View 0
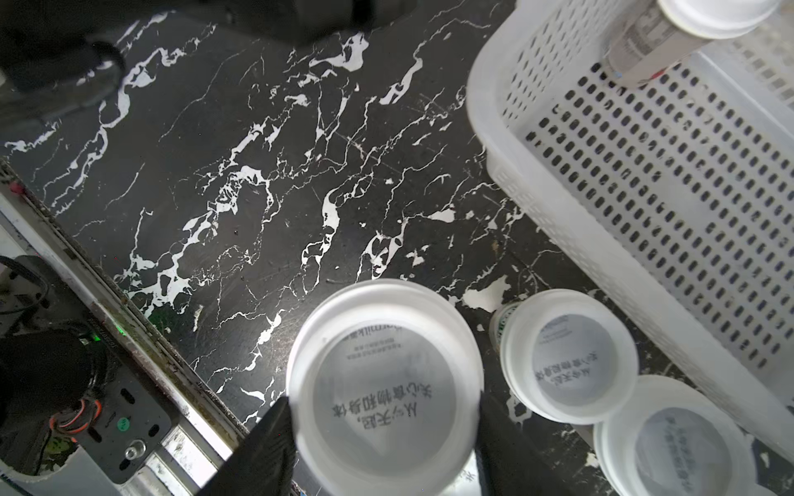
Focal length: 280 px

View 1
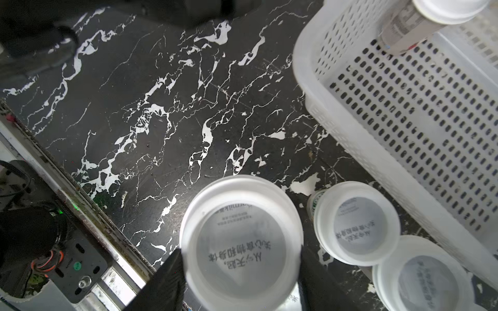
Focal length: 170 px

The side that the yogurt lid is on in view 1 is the right.
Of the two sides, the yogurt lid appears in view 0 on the right.
